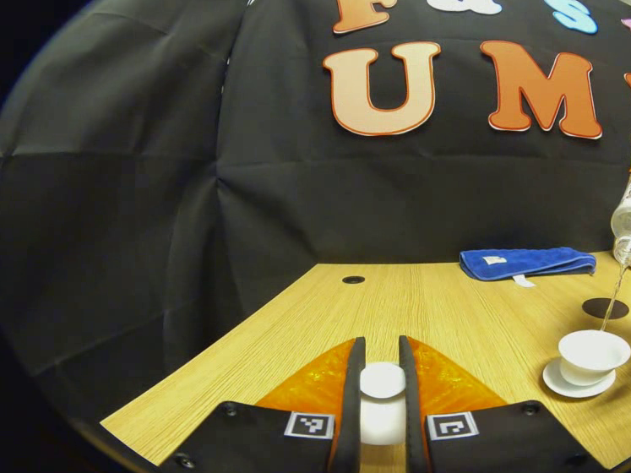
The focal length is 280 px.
Question: In terms of distance to the camera, which is greater: the coaster near (x=601, y=305) or the lid near (x=382, y=403)?
Answer: The coaster.

Question: need distance the table near (x=446, y=314) to the point at (x=526, y=169)
A rough figure will do.
Answer: 507 mm.

Question: How far is it from the coaster near (x=601, y=305) over to the point at (x=583, y=190)? A rough figure will do.
Answer: 436 mm.

